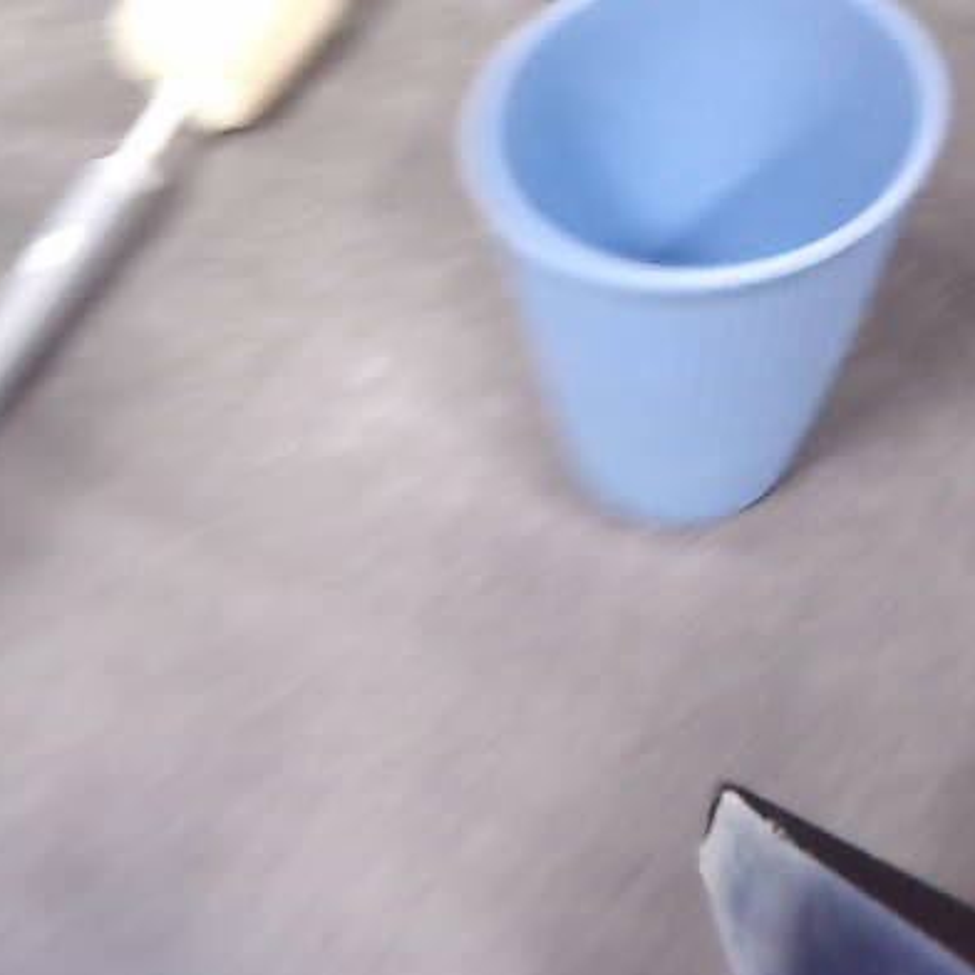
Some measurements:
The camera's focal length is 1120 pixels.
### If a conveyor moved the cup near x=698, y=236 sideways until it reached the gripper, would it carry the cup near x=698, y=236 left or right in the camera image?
left

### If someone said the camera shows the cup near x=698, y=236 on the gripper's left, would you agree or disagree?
disagree

